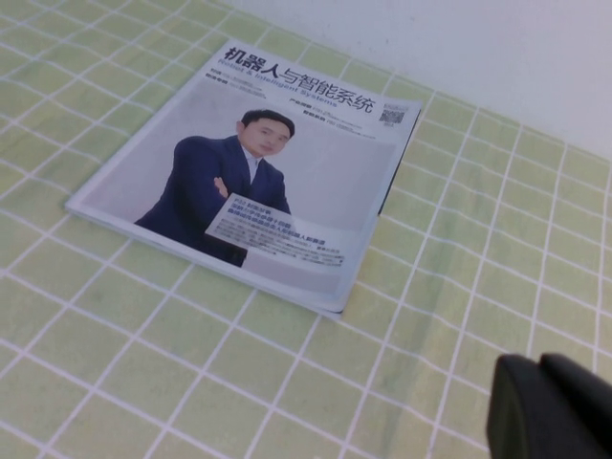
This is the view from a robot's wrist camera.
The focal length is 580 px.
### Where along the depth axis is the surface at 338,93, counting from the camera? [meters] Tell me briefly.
Relative to the camera, the surface at 338,93 sits at a depth of 0.582 m.

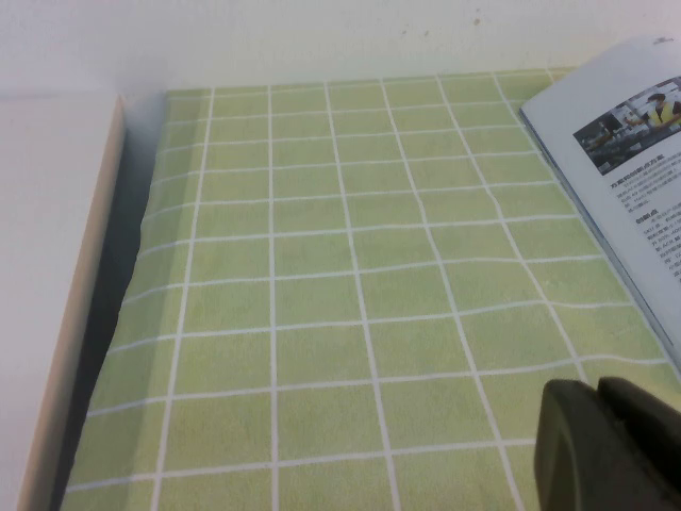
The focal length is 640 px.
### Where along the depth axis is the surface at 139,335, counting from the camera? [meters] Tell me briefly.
Relative to the camera, the surface at 139,335 sits at a depth of 0.353 m.

